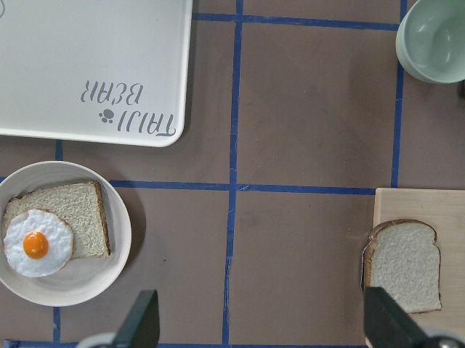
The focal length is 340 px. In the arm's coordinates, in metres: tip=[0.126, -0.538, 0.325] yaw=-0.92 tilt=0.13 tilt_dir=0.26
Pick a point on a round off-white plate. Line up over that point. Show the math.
Round off-white plate: pixel (120, 249)
Going straight down, the gripper lands at: (232, 215)
Gap right in the image ≈ -0.159 m
Gap up in the image ≈ -0.044 m
Image right, in the arm's axes = (cos(yaw), sin(yaw)) = (cos(-0.92), sin(-0.92)) = (0.606, -0.796)
Image up, in the arm's axes = (-sin(yaw), cos(yaw)) = (0.796, 0.606)
Move = gap right × image right + gap up × image up = -0.159 × (0.606, -0.796) + (-0.044) × (0.796, 0.606) = (-0.131, 0.100) m
Goal = tip + move = (0.126, -0.538) + (-0.131, 0.100) = (-0.005, -0.438) m
Distance to move = √((-0.131)² + 0.100²) = 0.165 m
Already lined up (within 0.02 m)? 0.165 ≥ 0.02, so no
